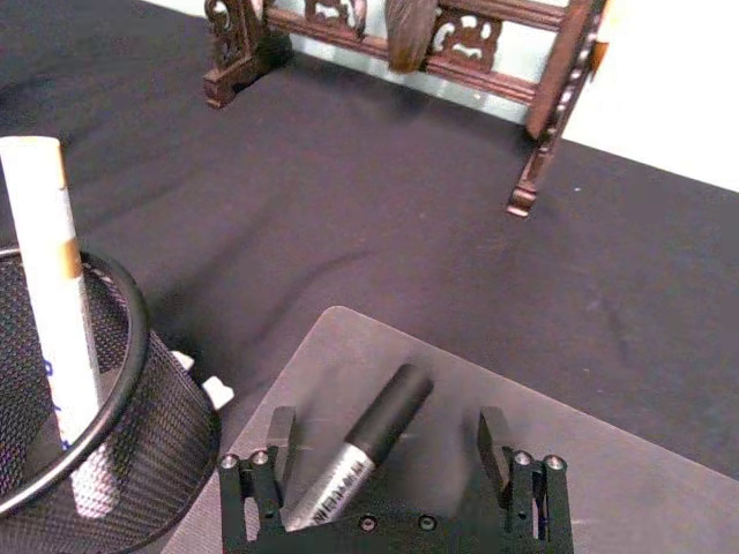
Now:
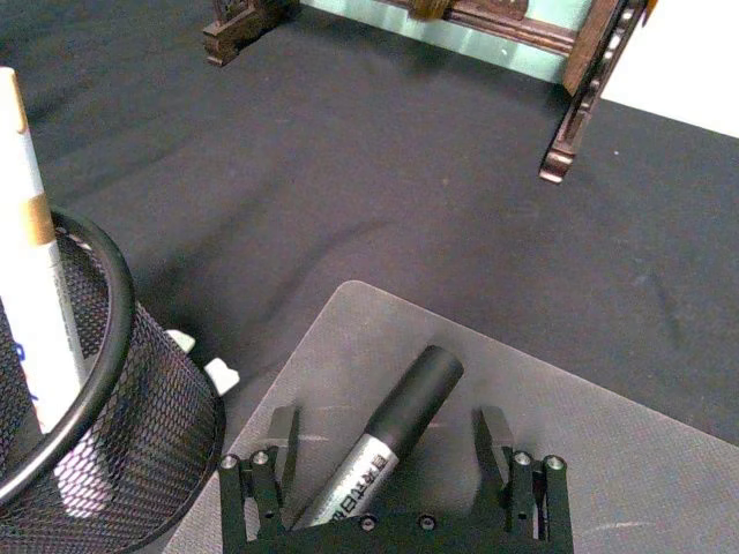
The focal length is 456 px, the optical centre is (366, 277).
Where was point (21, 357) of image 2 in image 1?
[49, 373]
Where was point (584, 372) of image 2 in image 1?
[543, 387]
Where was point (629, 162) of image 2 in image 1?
[588, 198]
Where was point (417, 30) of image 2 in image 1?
[398, 78]
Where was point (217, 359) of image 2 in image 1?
[214, 377]
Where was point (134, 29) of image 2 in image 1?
[138, 73]
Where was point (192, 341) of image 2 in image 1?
[191, 360]
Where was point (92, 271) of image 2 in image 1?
[108, 299]
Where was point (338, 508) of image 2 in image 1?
[321, 507]
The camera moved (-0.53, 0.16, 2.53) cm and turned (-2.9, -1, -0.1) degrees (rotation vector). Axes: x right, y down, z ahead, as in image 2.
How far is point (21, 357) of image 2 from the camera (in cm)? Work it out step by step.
Same point in image 1: (49, 373)
Lens distortion: small
Without the rotation = (49, 373) rotated by (2.9, 1, 0.1) degrees = (63, 348)
Shift in x = 63 − 21 = 42 px
Pixels from centre = 63 − 366 = -303 px
Depth = (focal length × move right − pixels from centre × move ahead) / shift = (456 × (-0.53) − (-303) × 2.53) / 42 = (-241.68 − (-766.59)) / 42 = 524.91 / 42 = 12.5 cm
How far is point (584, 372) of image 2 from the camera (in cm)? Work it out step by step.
Same point in image 1: (543, 387)
Lens distortion: small
Without the rotation = (543, 387) rotated by (2.9, 1, 0.1) degrees = (550, 364)
Shift in x = 550 − 584 = -34 px
Pixels from centre = 550 − 366 = 184 px
Depth = (focal length × move right − pixels from centre × move ahead) / shift = (456 × (-0.53) − 184 × 2.53) / (-34) = (-241.68 − 465.52) / (-34) = -707.2 / (-34) = 20.8 cm
